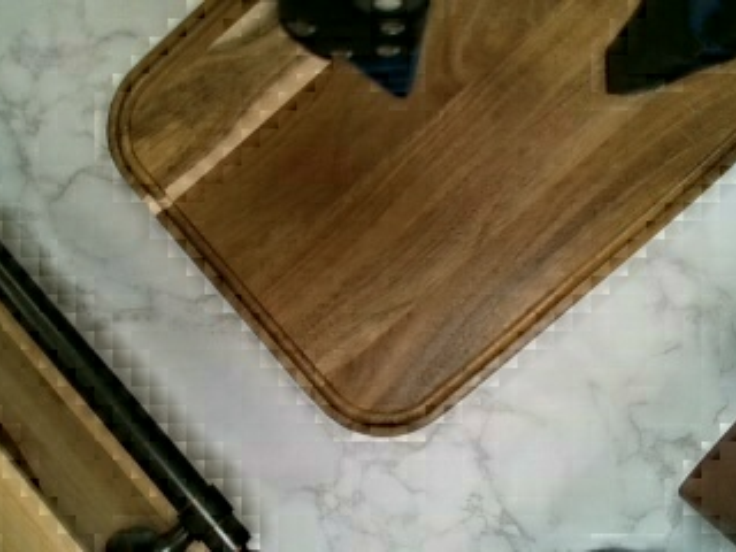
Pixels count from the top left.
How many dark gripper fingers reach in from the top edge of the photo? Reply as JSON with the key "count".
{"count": 2}
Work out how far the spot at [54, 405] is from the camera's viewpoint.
From where the picture was taken, the spot at [54, 405] is about 44.0 cm away.
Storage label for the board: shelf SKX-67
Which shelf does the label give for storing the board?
The label says the board goes on shelf SKX-67.
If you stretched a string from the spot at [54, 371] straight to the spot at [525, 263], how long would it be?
A straight line from the spot at [54, 371] to the spot at [525, 263] would be 31.1 cm long.
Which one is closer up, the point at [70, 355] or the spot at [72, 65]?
Of the point at [70, 355] and the spot at [72, 65], the camera is closer to the point at [70, 355].
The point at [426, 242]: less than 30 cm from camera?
No
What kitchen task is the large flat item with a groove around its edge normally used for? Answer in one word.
Cutting
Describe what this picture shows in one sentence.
A wooden board with rounded corners lies on a white marble-patterned surface, with dark gripper fingers at the top and a black bar beside light wood at the lower left.
